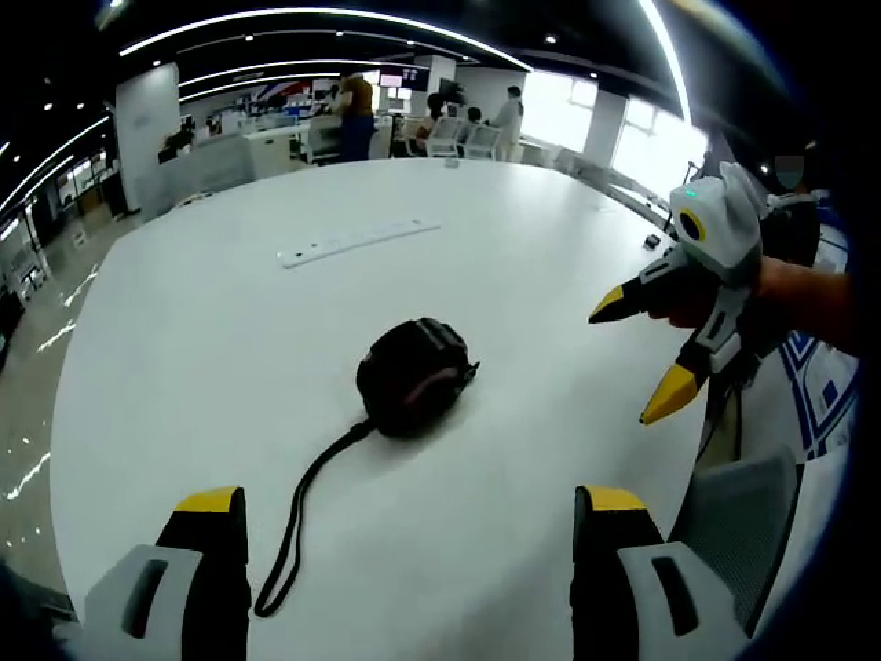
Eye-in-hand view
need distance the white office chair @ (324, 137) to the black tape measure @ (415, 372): approx 352.8 centimetres
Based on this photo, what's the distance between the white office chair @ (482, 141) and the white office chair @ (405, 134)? Straight line: 98.2 centimetres.
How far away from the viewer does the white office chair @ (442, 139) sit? It's about 270.2 centimetres away.
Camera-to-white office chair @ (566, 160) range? Around 373.8 centimetres.
